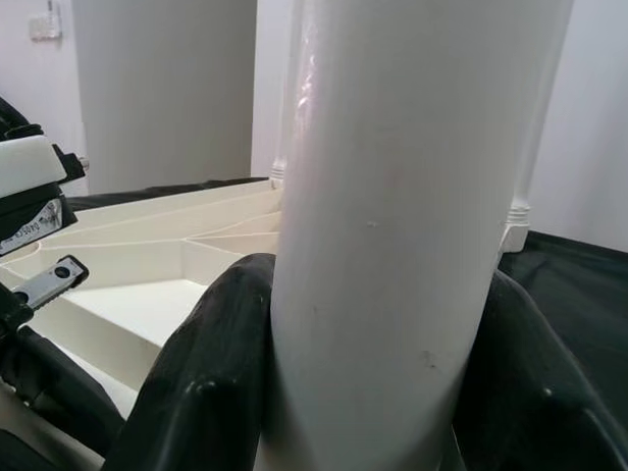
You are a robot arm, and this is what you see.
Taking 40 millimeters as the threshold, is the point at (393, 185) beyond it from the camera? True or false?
true
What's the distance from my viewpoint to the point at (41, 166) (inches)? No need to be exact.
5 inches
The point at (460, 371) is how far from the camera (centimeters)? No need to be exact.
6 centimeters
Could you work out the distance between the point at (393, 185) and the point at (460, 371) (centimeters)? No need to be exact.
3 centimeters
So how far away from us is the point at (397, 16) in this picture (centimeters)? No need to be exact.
5 centimeters
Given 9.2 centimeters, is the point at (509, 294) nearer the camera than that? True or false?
true
